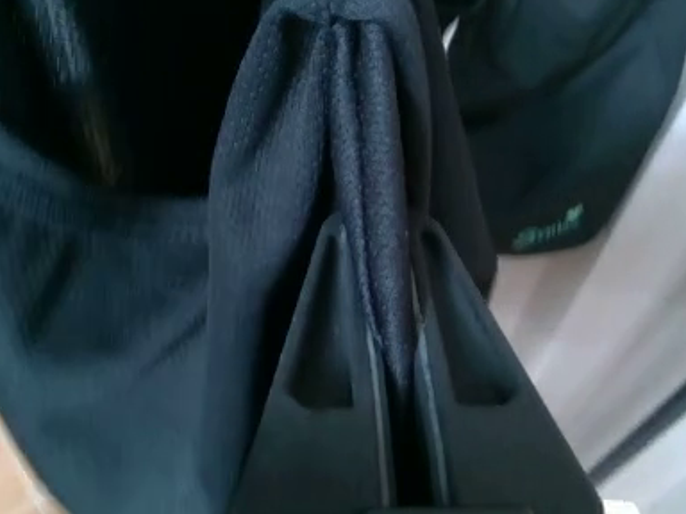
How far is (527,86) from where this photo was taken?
563mm

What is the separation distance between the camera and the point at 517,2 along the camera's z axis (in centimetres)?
50.6

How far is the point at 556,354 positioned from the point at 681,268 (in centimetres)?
25.7

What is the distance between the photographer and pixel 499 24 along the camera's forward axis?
51.8 centimetres

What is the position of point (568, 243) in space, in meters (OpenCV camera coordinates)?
(0.289, -0.017, 0.740)

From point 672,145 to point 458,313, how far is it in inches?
25.05

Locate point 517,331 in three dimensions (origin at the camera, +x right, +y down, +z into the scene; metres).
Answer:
(0.308, 0.132, 1.027)

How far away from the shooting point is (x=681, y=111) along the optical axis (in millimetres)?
591

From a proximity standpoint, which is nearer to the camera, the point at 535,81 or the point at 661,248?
the point at 535,81

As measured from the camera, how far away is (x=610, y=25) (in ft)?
1.723

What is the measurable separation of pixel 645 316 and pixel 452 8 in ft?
1.932

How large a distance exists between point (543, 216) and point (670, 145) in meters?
0.153

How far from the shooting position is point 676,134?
614 mm

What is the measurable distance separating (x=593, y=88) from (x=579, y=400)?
0.667 metres

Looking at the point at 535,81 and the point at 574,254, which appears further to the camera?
the point at 574,254

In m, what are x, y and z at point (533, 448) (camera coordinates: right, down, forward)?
(0.026, 0.026, 0.079)

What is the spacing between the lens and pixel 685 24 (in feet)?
1.762

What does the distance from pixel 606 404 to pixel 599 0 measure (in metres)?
0.713

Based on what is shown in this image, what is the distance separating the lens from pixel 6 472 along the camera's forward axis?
3.584 ft

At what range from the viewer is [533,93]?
575 mm
